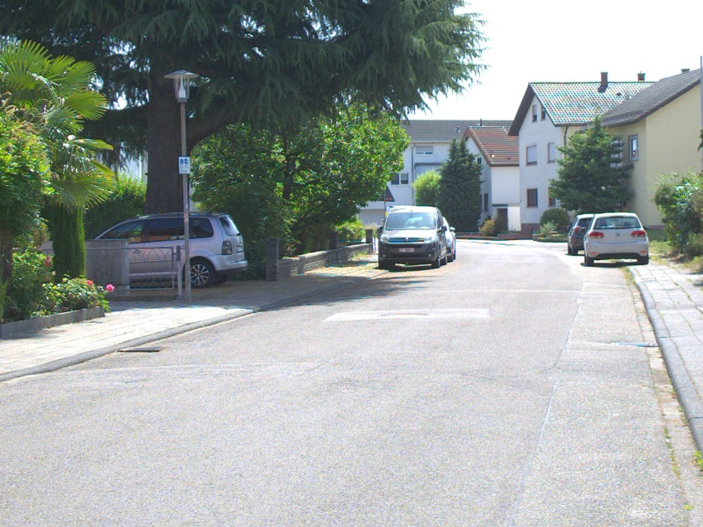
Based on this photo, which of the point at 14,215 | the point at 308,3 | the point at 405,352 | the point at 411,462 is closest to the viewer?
the point at 411,462

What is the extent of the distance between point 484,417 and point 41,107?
12.4 m

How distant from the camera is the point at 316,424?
471 inches

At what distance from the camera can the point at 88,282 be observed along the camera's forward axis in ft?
80.6

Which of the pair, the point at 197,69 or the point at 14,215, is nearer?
the point at 14,215

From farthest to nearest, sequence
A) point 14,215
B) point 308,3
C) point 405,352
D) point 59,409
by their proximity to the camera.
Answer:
point 308,3
point 14,215
point 405,352
point 59,409

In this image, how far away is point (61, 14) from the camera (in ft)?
114

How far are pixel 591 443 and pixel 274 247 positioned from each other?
30.6 metres

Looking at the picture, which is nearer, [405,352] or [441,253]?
[405,352]

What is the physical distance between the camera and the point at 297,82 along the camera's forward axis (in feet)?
109

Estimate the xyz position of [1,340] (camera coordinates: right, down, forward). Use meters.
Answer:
(-4.45, 0.97, 20.90)

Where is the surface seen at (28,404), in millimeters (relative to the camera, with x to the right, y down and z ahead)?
(-2777, 1203, 14098)

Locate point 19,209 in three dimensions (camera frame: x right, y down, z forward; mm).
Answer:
(-4226, -685, 20888)

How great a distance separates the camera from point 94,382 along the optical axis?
15.9m

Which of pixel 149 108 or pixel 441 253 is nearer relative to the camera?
pixel 149 108

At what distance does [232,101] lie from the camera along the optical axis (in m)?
40.2

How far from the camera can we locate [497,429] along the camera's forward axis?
38.8 ft

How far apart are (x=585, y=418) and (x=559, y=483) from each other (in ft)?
9.77

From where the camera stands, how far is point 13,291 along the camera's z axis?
21.4m

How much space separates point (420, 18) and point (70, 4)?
735 centimetres

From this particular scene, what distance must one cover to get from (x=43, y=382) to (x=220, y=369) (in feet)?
5.74

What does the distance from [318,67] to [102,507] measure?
82.6 feet

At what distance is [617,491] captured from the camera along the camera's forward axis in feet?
30.0
